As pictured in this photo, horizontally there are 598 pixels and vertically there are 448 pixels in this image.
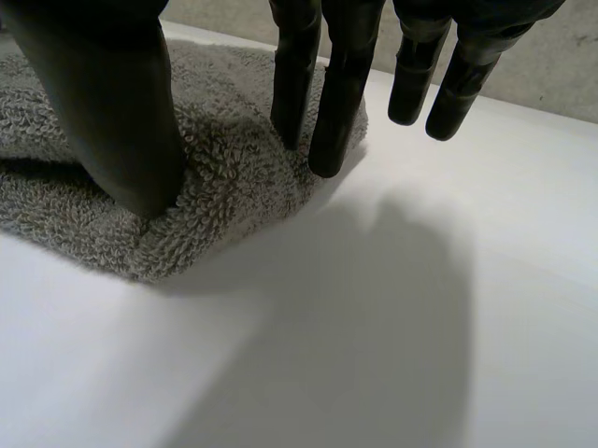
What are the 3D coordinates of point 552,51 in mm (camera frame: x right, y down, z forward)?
(394, -260, 559)

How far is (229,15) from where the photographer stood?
0.77m

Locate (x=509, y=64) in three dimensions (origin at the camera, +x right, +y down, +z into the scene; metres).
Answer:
(0.346, -0.253, 0.589)

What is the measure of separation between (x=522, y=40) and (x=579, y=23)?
70 millimetres

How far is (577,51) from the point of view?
54.6 cm

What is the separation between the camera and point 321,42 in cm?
70.9

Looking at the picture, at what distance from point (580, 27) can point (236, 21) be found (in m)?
0.61

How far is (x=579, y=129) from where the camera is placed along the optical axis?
20.94 inches

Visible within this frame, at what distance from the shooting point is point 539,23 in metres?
0.55

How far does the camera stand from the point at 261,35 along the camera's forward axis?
760 mm

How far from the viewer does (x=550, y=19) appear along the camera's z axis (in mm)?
545

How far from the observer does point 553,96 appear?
0.58 m

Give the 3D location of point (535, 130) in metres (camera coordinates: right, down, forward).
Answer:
(0.332, -0.126, 0.504)

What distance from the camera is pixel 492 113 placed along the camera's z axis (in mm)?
536

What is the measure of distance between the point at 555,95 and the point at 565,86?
17 mm
